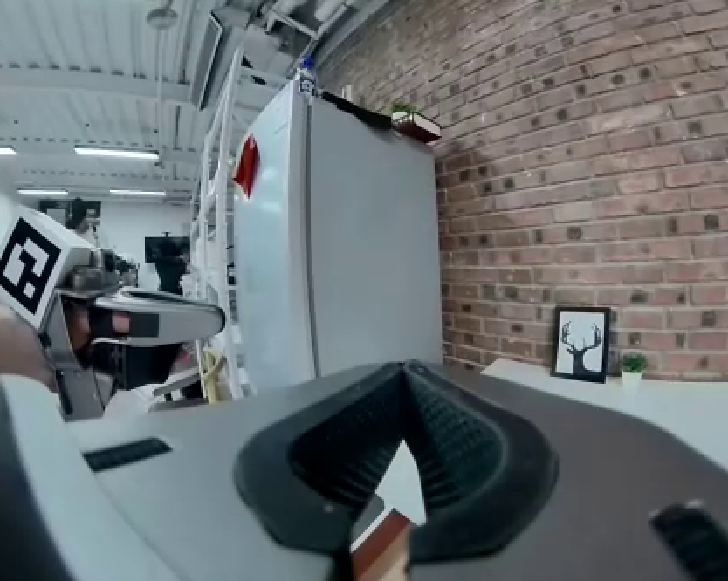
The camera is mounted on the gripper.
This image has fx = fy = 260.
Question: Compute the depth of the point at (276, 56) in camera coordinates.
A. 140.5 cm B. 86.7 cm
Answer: A.

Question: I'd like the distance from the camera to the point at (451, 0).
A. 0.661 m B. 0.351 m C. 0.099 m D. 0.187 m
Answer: A.

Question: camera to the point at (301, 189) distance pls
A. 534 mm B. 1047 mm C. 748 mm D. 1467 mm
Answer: A.

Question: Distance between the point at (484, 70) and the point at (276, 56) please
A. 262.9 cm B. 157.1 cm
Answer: B.

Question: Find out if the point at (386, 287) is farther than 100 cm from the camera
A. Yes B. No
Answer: B.

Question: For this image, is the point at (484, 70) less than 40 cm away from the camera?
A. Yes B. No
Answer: B.

